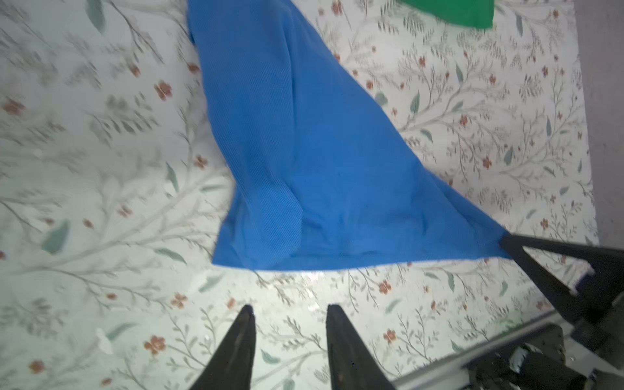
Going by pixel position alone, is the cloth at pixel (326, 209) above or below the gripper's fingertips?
In the image, the cloth at pixel (326, 209) is above the gripper's fingertips.
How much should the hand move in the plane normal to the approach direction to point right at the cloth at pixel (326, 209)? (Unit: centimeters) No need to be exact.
The gripper should go 4 cm to the right and 5 cm down.
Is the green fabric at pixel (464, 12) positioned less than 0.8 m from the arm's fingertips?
yes
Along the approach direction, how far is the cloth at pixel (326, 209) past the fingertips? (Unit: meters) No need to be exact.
0.17 m.
